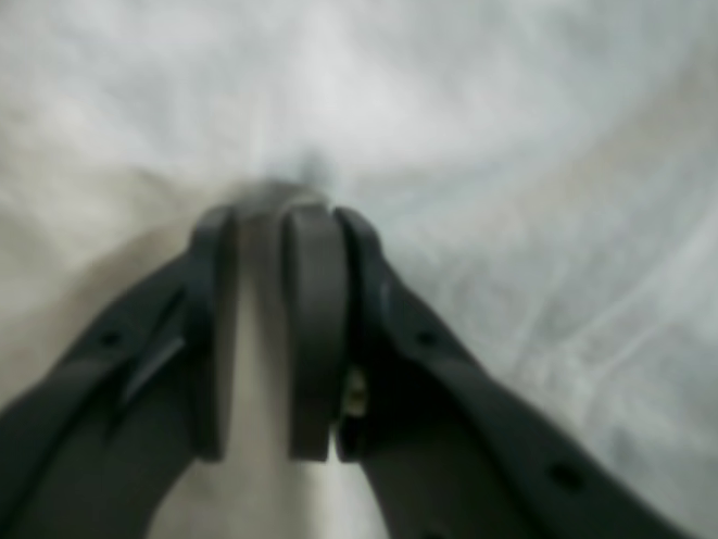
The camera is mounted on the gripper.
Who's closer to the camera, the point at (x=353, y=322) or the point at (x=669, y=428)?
The nearer one is the point at (x=353, y=322).
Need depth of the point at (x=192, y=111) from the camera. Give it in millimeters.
Roughly 119 millimeters from the viewpoint.
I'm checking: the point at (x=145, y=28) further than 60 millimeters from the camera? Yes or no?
Yes.
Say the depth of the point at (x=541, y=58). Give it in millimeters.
Approximately 118 millimeters.
